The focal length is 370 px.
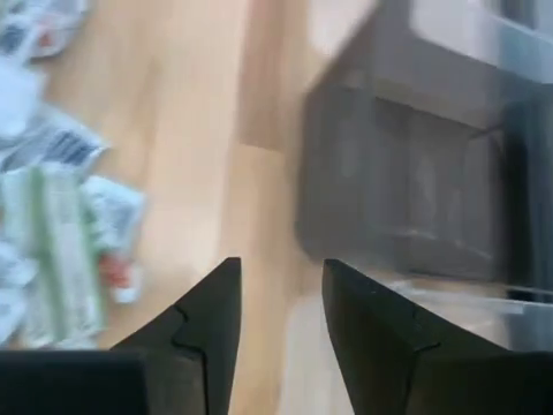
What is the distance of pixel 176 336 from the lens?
0.062 meters

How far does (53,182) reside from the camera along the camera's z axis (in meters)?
0.167

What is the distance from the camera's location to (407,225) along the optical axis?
0.257m

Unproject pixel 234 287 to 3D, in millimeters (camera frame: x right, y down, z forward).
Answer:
(-10, 19, 86)

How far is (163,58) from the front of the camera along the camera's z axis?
20.9 centimetres

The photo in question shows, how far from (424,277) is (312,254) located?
0.083m

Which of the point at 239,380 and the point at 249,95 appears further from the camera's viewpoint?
the point at 249,95

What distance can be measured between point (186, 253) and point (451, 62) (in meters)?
0.191

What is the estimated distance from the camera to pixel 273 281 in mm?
215

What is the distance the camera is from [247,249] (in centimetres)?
21.2

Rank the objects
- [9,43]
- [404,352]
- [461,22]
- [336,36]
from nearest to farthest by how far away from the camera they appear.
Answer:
[404,352]
[9,43]
[461,22]
[336,36]

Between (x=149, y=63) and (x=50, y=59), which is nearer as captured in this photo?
(x=50, y=59)

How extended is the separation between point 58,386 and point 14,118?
0.164 m

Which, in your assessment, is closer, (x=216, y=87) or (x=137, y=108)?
(x=137, y=108)

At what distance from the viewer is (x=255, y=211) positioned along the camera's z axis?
21.7 centimetres

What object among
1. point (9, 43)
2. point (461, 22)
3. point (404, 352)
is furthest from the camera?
point (461, 22)

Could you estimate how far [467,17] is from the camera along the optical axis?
0.200 metres

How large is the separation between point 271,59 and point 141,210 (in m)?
0.126

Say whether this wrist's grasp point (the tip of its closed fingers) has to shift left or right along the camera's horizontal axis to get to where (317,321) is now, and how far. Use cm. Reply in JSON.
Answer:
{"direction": "right", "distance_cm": 2.2}

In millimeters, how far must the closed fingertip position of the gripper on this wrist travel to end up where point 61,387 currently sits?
79

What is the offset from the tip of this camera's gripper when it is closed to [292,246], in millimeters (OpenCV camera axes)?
(7, 4, 113)

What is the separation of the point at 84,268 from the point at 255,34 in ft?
0.563

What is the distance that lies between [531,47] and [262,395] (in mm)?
245

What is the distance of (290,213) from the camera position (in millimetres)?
226

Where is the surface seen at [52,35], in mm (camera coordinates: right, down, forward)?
(-117, -90, 186)

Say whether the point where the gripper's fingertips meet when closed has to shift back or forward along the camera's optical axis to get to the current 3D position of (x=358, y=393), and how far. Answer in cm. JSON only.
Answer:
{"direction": "back", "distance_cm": 2.8}

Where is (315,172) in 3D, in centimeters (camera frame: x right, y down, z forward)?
(2.3, -2.2, 23.6)
